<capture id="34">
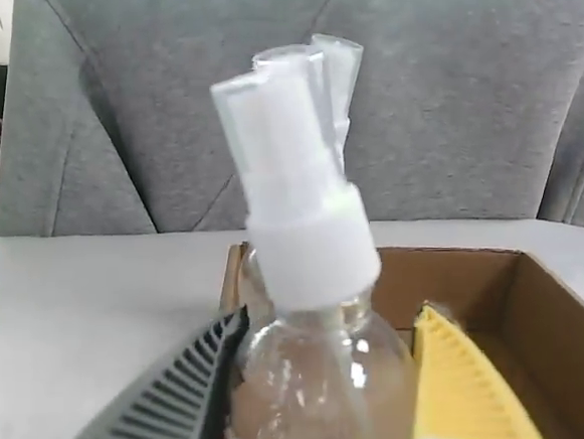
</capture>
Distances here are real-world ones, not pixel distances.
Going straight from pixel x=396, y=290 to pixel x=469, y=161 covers 6 inches.
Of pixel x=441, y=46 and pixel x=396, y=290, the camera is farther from pixel x=441, y=46.
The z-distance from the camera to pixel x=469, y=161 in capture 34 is 13 inches.
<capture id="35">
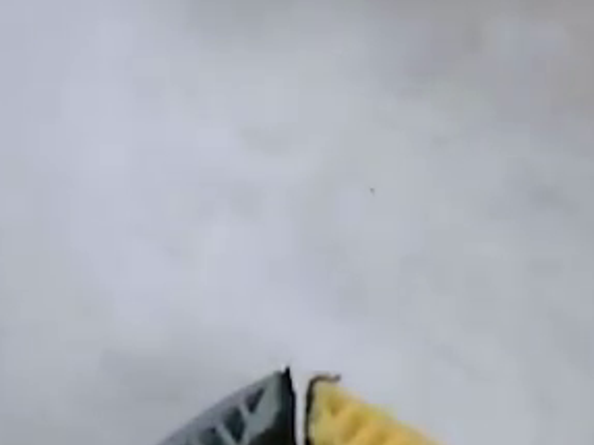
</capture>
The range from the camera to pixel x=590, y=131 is 6 inches.
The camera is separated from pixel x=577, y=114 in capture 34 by 13 inches.
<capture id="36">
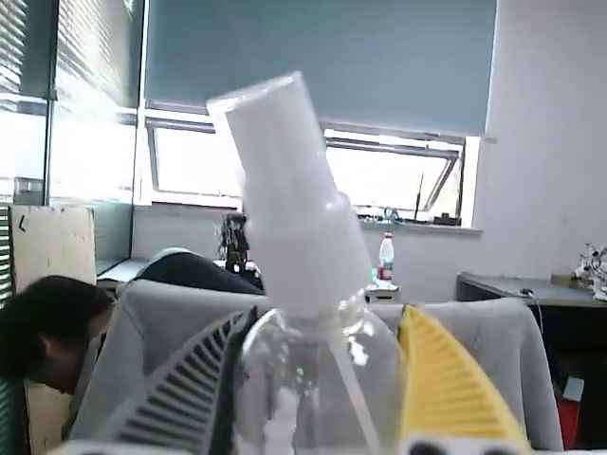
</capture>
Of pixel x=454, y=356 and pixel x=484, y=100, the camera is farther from pixel x=484, y=100.
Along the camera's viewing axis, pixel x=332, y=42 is 107 inches out.
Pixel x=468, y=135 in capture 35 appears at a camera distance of 6 inches.
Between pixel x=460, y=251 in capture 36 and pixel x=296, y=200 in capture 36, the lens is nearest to pixel x=296, y=200 in capture 36.
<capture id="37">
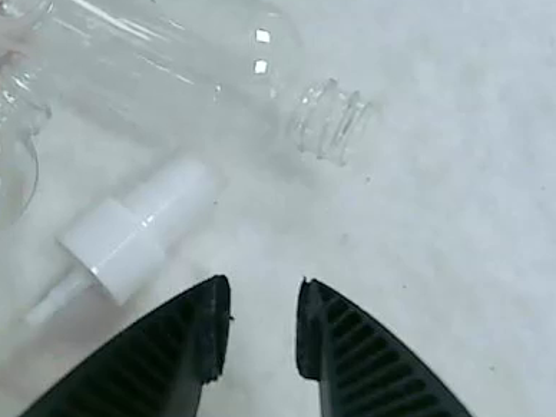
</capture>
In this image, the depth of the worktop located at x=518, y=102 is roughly 8 inches.
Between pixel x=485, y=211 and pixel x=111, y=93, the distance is 5 inches.
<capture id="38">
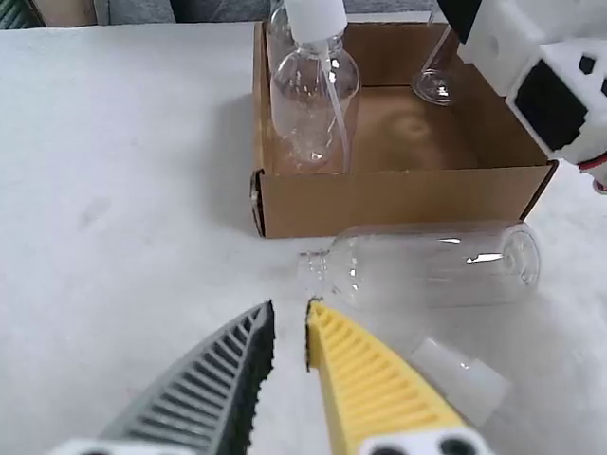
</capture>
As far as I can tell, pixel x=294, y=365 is 8 inches from the camera.
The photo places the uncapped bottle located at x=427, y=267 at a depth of 9 inches.
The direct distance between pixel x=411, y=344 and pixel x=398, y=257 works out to 2 inches.
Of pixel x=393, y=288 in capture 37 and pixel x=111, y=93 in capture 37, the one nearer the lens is pixel x=393, y=288 in capture 37.
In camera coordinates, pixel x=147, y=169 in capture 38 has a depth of 11 inches.
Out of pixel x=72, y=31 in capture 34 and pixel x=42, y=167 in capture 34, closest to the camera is pixel x=72, y=31 in capture 34.
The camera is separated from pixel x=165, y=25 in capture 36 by 96 inches.
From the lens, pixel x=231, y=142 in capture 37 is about 8 inches away.
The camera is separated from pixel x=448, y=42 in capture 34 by 12 inches.
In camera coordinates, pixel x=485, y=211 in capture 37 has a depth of 7 inches.
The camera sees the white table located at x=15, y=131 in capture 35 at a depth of 8 inches.
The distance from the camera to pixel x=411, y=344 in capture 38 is 8 inches.
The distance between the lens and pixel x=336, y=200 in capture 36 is 5 inches.
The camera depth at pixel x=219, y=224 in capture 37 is 7 inches.
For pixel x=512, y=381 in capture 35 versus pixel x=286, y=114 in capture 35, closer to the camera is pixel x=512, y=381 in capture 35.
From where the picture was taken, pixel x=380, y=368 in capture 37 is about 4 inches away.
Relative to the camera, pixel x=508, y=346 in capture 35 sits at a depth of 6 inches.
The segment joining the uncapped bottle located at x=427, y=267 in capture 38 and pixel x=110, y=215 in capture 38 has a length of 7 inches.
